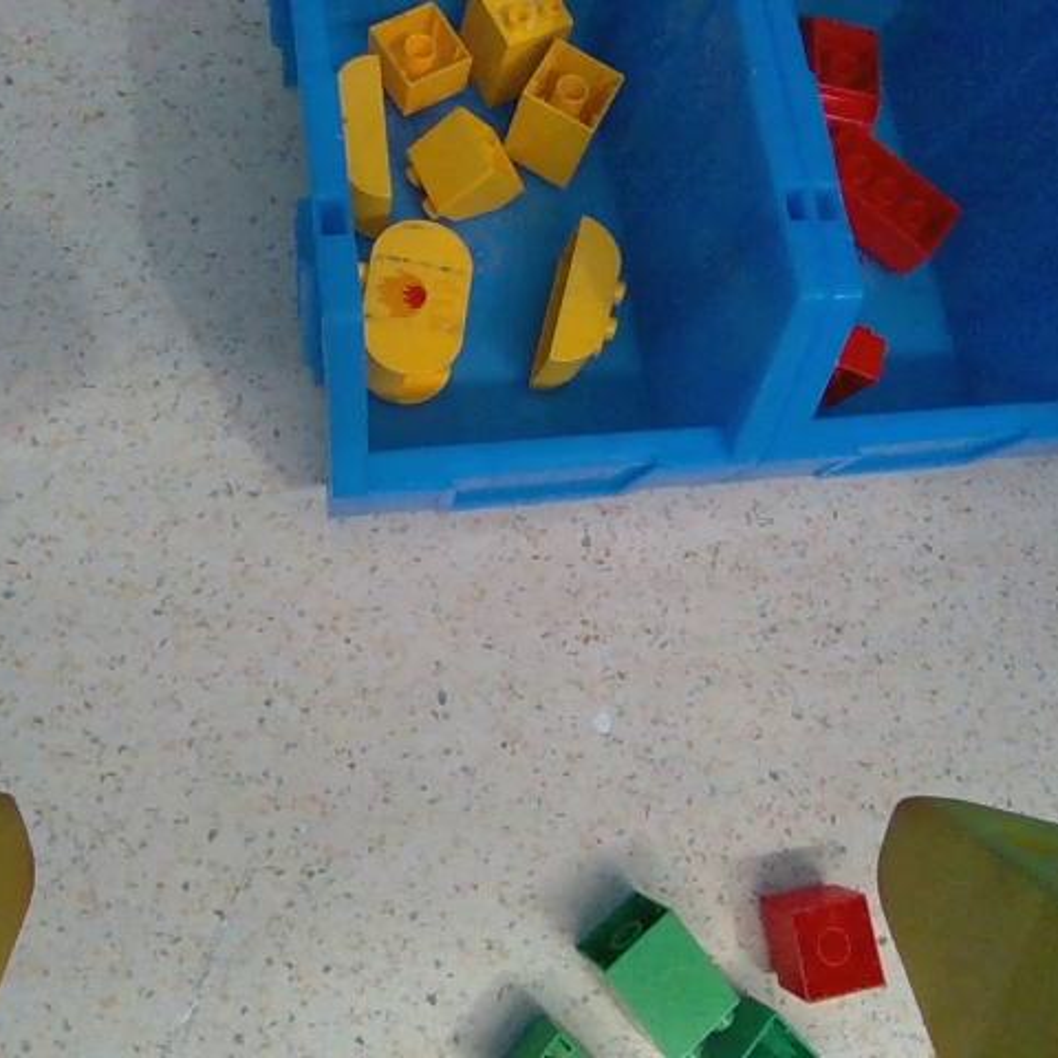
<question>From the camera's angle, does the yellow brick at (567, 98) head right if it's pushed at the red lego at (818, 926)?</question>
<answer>Yes.</answer>
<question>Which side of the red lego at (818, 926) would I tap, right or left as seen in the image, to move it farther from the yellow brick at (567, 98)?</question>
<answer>Left.</answer>
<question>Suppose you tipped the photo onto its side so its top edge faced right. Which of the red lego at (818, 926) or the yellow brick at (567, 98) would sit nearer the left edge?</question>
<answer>The red lego.</answer>
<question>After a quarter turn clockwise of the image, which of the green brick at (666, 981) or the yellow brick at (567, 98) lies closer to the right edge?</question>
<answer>The yellow brick.</answer>
